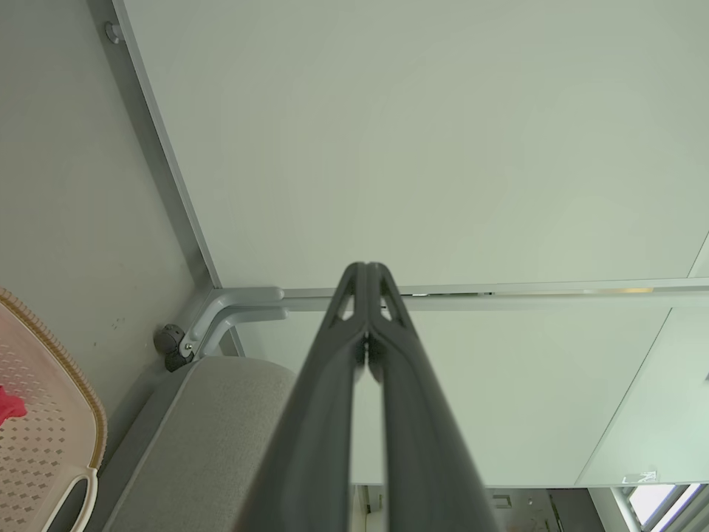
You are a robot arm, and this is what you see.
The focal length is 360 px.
Prompt: Quick one: depth of the spot at pixel (249, 428) (mm)? Return JSON.
Response: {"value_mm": 620}

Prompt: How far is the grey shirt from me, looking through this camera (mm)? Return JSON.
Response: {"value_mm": null}

Prompt: What distance separates the spot at pixel (590, 344) from the camera (mm)? Return JSON.
Response: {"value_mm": 981}

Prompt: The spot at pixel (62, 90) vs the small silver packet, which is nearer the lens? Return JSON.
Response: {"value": null}

Prompt: In this picture, how far from the camera is the basket (mm)? Return JSON.
Response: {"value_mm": 441}

